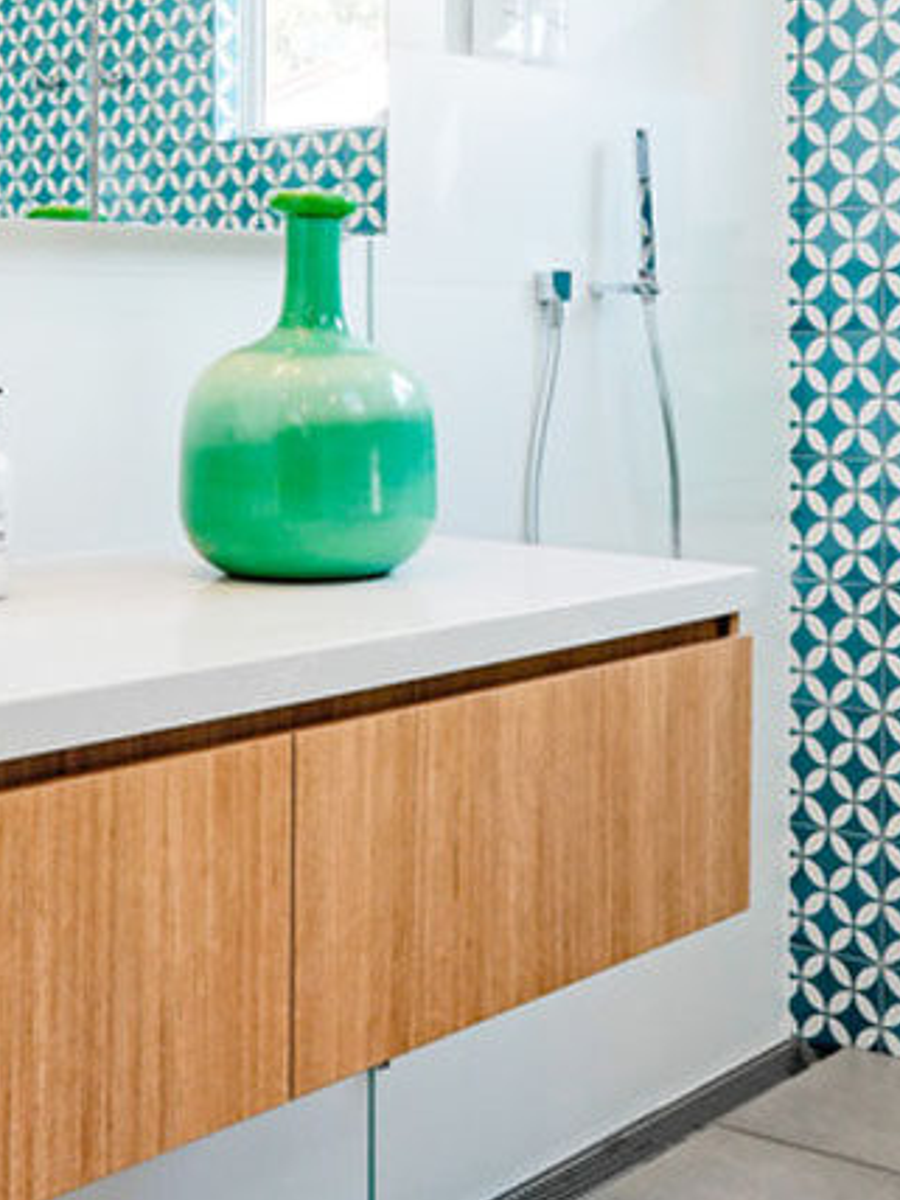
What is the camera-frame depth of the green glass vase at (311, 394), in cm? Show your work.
Edge pixels: (308, 190), (308, 584)
Physical size parallel to the image plane ≈ 39.3 cm
Size in the image = 584 − 190 = 394 px
Focal length ≈ 1960 px
Depth = focal length × physical size ÷ size in the image = 1960 × 39.3 ÷ 394 = 195.5 cm
